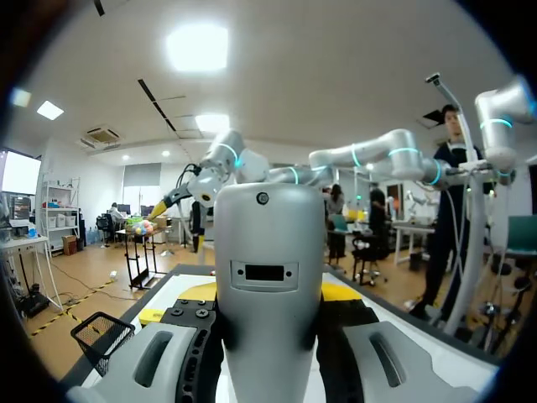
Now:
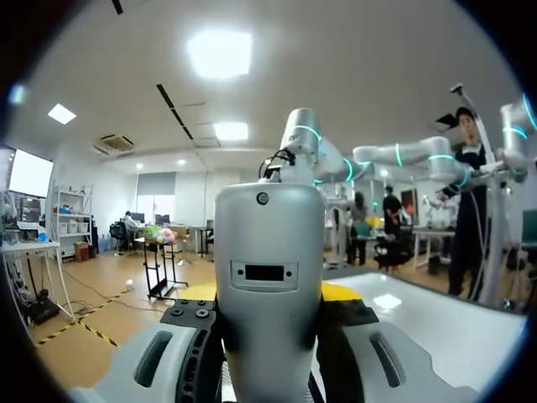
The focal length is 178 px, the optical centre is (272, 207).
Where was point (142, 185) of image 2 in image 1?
[128, 176]
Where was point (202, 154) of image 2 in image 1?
[185, 145]
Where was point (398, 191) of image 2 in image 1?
[384, 186]
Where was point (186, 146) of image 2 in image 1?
[170, 138]
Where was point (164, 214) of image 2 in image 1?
[149, 205]
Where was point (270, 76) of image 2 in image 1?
[248, 69]
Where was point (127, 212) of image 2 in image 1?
[114, 204]
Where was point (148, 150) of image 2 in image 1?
[133, 142]
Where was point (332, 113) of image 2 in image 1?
[313, 106]
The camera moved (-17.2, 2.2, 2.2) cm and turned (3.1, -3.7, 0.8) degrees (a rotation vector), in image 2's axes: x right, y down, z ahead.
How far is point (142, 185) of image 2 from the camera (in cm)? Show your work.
In image 1: (128, 176)
Lens distortion: too large to triangulate
Estimated depth ≈ 435.3 cm
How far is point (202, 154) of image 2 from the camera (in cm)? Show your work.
In image 1: (185, 145)
Lens distortion: too large to triangulate
Estimated depth ≈ 385.8 cm
